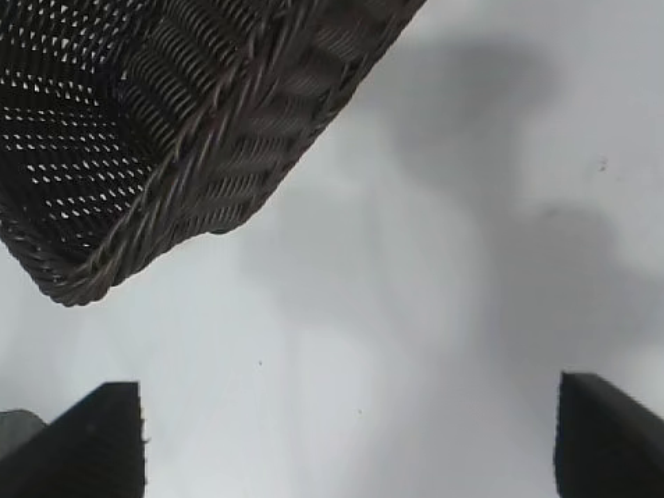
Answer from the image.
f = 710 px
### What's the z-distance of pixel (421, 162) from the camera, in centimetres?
That's 30.7 cm.

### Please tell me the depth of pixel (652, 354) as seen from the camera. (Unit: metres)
Pixel (652, 354) sits about 0.249 m away.

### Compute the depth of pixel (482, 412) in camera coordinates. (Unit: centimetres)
Roughly 27.4 cm from the viewpoint.

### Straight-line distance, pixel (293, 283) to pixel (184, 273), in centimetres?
They're about 7.0 cm apart.

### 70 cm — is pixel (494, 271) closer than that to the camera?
Yep

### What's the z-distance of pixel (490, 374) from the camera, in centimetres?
It's 27.5 cm away.

